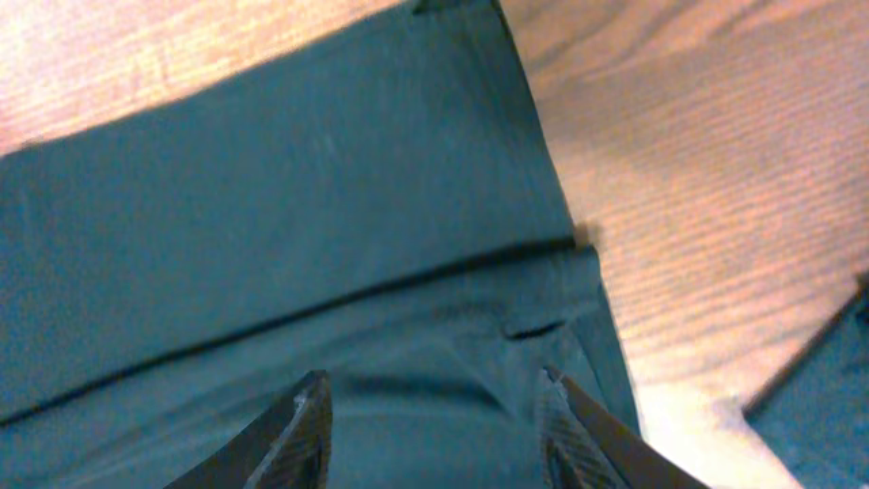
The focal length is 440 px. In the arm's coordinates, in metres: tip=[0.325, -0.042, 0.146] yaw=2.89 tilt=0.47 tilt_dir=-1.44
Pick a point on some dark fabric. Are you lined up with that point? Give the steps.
Dark fabric: at (306, 223)
Where the gripper would land: (482, 305)
Error right in the picture ~ -0.107 m
Error up in the picture ~ 0.047 m
Picture right, in the arm's axes = (cos(yaw), sin(yaw)) = (cos(2.89), sin(2.89)) = (-0.969, 0.249)
Picture up, in the arm's axes = (-sin(yaw), cos(yaw)) = (-0.249, -0.969)
Move = error right * picture right + error up * picture up = -0.107 * (-0.969, 0.249) + 0.047 * (-0.249, -0.969) = (0.092, -0.072) m
Goal = tip + move = (0.325, -0.042) + (0.092, -0.072) = (0.417, -0.114) m
Distance to move = sqrt(0.092**2 + (-0.072)**2) = 0.117 m
Lined up (within 0.02 m)? 0.117 >= 0.02, so no
